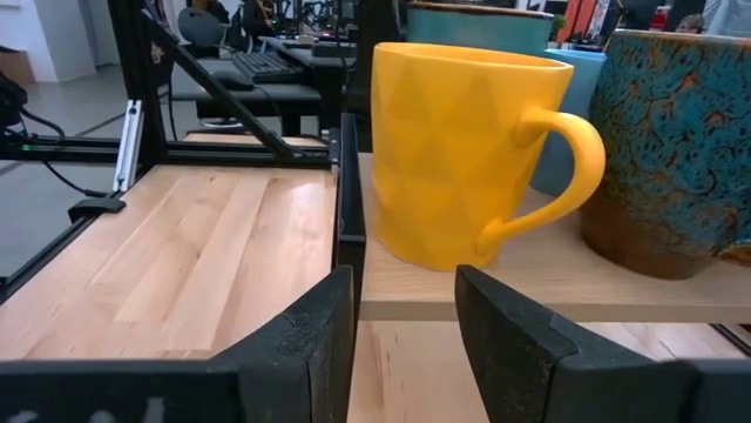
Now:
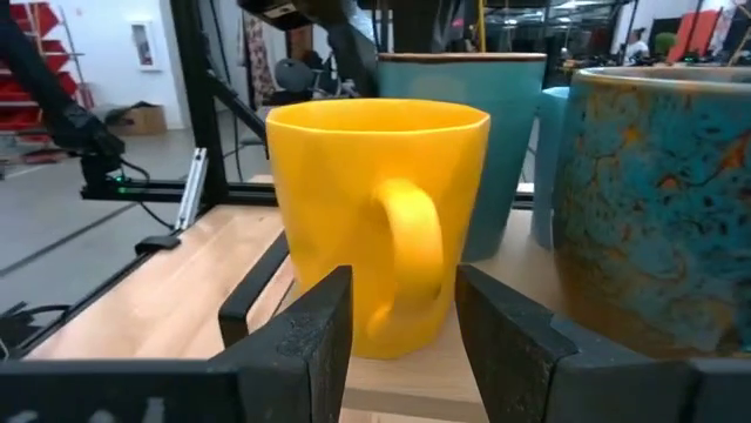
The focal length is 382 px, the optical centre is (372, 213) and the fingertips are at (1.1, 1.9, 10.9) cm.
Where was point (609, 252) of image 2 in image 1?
[654, 175]
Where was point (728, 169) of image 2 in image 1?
out of view
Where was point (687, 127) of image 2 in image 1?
[737, 74]
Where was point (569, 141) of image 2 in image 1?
[620, 88]
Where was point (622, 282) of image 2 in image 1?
[660, 199]
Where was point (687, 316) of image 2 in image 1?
[706, 220]
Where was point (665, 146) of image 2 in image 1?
[717, 89]
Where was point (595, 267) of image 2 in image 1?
[636, 190]
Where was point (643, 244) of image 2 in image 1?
[685, 167]
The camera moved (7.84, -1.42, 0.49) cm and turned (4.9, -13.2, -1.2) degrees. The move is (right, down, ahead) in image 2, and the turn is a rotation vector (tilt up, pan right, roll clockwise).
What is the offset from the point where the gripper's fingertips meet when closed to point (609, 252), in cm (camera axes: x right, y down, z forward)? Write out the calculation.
Same point in image 1: (654, 175)
Lens distortion: small
Corrected for the turn = (654, 175) rotated by (-4.9, 13.2, 1.2) degrees = (820, 211)
Parallax in x = 820 − 609 = 211 px
Pixels from centre = 820 − 372 = 448 px
Depth = (focal length × move right − pixels from centre × move ahead) ÷ parallax = (382 × 7.84 − 448 × 0.49) ÷ 211 = (2994.88 − 219.52) ÷ 211 = 2775.36 ÷ 211 = 13.2 cm
Right of the camera = (x − centre x) × depth ÷ focal length = (609 − 372) × 13.2 ÷ 382 = 8.2 cm
Down from the camera = (y − centre y) × depth ÷ focal length = (252 − 213) × 13.2 ÷ 382 = 1.3 cm
From the fingertips = (right, down, depth) − fingertips = (8.2, 1.3, 13.2) − (1.1, 1.9, 10.9) = (7.1, -0.6, 2.3) cm
Between the fingers? no
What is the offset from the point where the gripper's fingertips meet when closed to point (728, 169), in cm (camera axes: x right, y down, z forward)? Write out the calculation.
Same point in image 1: out of view, so can't triangulate
Depth ≈ 10.1 cm
Right of the camera = (x − centre x) × depth ÷ focal length = (728 − 372) × 10.1 ÷ 382 = 9.4 cm
Down from the camera = (y − centre y) × depth ÷ focal length = (169 − 213) × 10.1 ÷ 382 = -1.2 cm
From the fingertips = (right, down, depth) − fingertips = (9.4, -1.2, 10.1) − (1.1, 1.9, 10.9) = (8.3, -3.1, -0.8) cm
Between the fingers? no
